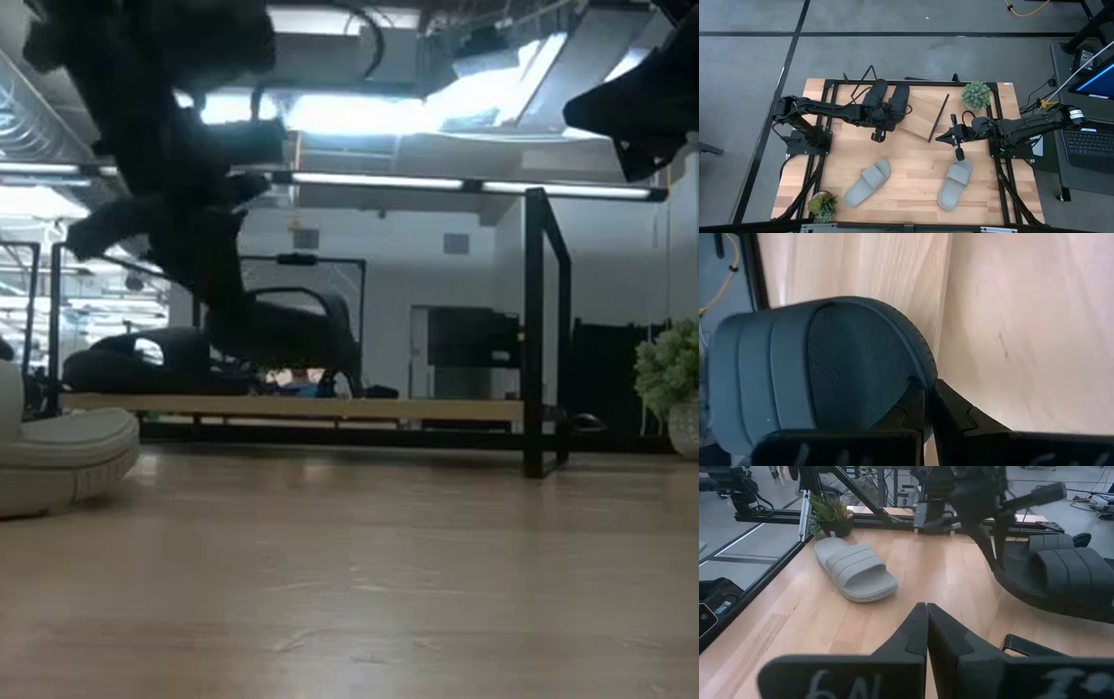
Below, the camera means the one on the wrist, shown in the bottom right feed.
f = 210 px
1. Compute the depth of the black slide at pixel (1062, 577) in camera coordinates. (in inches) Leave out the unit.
11.3
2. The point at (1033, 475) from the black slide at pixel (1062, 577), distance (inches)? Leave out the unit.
198.0
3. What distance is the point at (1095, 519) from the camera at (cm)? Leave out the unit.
298.5
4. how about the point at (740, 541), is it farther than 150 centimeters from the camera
yes
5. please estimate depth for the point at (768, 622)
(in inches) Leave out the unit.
14.2
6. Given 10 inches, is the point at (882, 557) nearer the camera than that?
no
